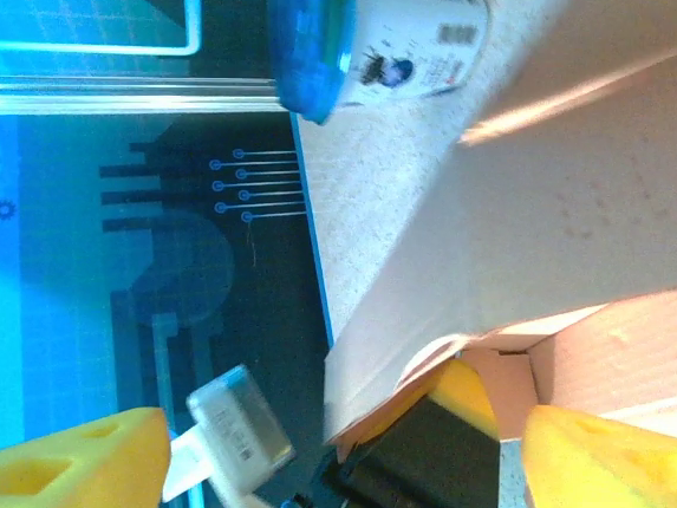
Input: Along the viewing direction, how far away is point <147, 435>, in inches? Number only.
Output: 3.3
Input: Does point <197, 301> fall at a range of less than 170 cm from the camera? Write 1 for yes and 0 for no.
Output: 1
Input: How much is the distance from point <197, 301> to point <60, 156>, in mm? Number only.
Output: 298
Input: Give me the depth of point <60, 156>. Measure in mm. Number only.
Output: 683
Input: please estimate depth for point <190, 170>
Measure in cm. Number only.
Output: 73.0
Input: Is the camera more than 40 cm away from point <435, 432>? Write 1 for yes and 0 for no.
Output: 0
